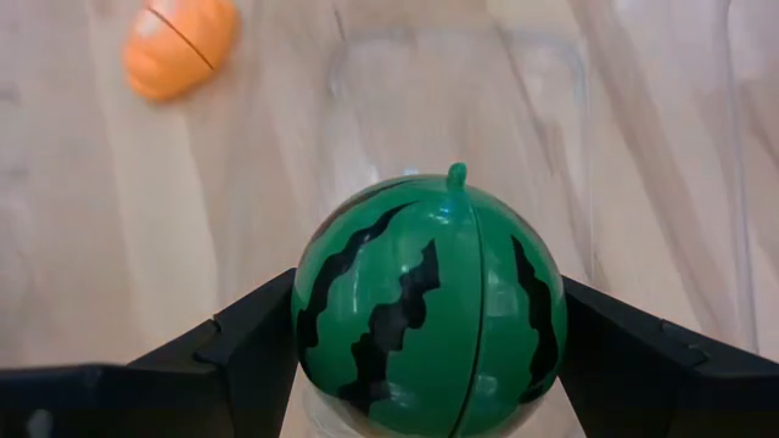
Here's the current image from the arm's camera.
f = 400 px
fingertip-to-round green toy watermelon @ x=429, y=303 distance:
3.8 cm
